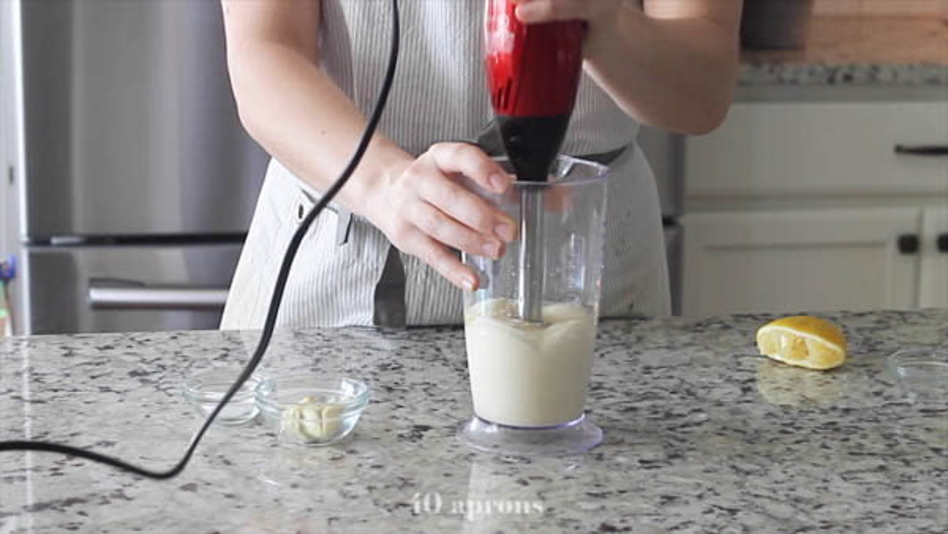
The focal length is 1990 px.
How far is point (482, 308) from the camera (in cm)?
119.7
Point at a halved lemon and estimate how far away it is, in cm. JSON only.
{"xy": [803, 342], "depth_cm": 133.4}
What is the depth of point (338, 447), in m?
1.176
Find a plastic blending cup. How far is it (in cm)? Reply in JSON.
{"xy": [550, 346], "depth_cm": 118.3}
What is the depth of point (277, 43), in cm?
149.4
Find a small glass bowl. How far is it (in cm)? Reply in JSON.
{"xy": [312, 408], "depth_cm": 117.7}
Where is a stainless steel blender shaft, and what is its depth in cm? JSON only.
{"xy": [531, 256], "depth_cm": 118.0}
